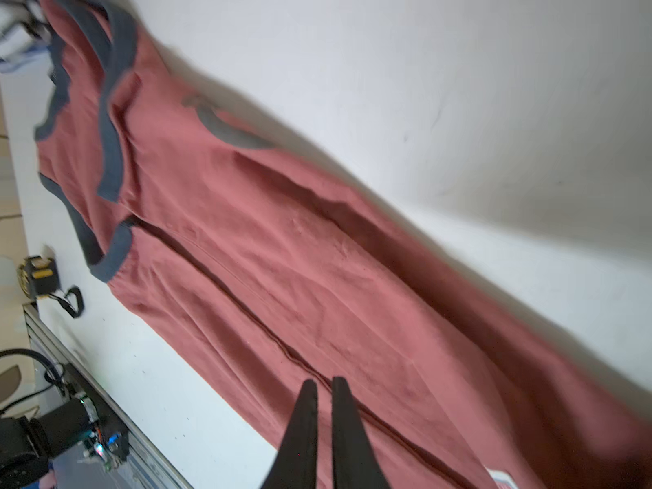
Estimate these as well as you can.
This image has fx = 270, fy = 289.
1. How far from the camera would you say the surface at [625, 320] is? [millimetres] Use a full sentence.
The camera sees the surface at [625, 320] at a depth of 114 millimetres.
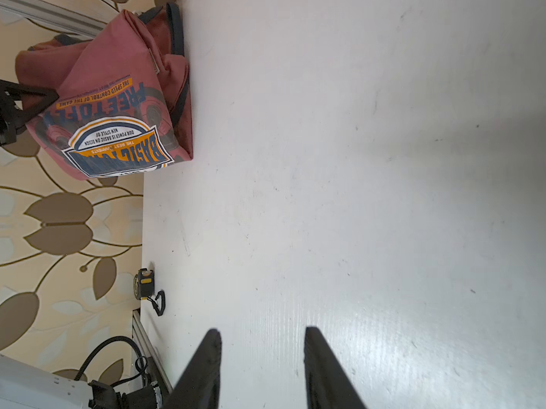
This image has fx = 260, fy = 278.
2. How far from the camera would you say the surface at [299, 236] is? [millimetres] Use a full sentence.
The camera sees the surface at [299, 236] at a depth of 228 millimetres.
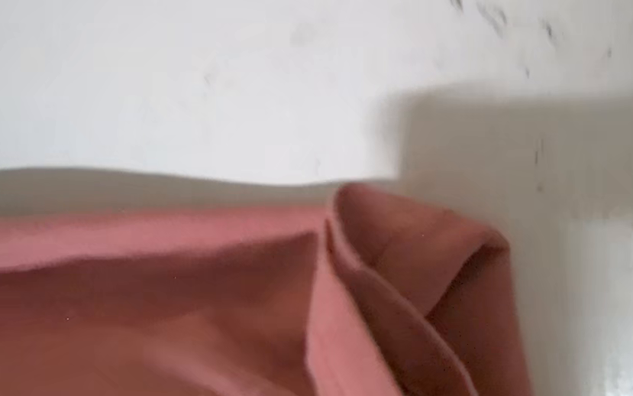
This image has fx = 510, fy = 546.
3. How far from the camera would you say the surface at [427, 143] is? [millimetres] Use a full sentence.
The camera sees the surface at [427, 143] at a depth of 142 millimetres.
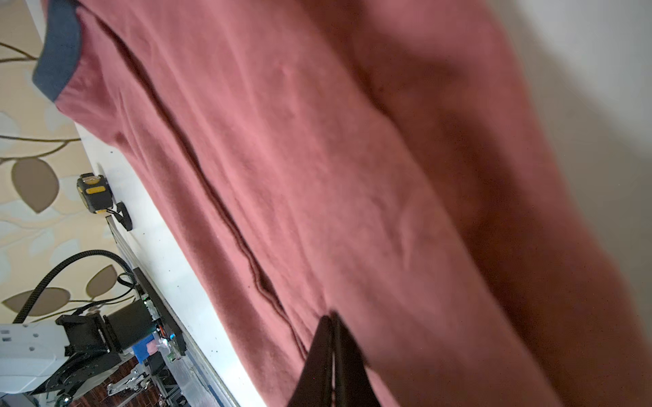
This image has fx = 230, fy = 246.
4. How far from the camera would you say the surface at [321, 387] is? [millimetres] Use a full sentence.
The camera sees the surface at [321, 387] at a depth of 59 millimetres.
